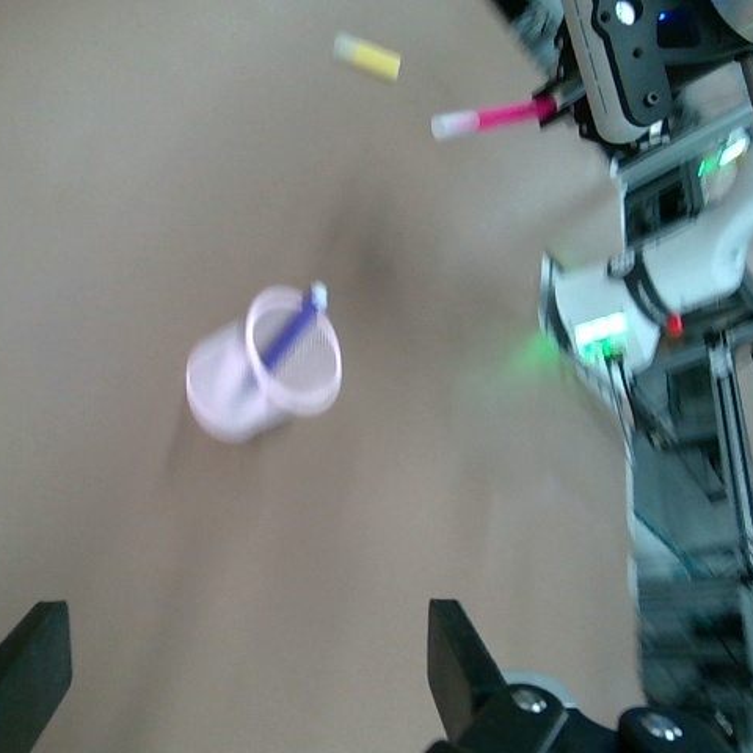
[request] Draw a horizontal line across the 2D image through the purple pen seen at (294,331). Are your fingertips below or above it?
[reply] below
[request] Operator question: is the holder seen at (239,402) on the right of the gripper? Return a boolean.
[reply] false
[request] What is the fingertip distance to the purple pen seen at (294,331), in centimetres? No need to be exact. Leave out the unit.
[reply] 30
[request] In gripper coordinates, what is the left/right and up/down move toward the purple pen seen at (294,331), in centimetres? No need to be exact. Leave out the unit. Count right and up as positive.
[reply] 1, 7
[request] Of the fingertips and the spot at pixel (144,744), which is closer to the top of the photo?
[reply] the fingertips
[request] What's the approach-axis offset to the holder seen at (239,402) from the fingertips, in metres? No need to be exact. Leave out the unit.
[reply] 0.31
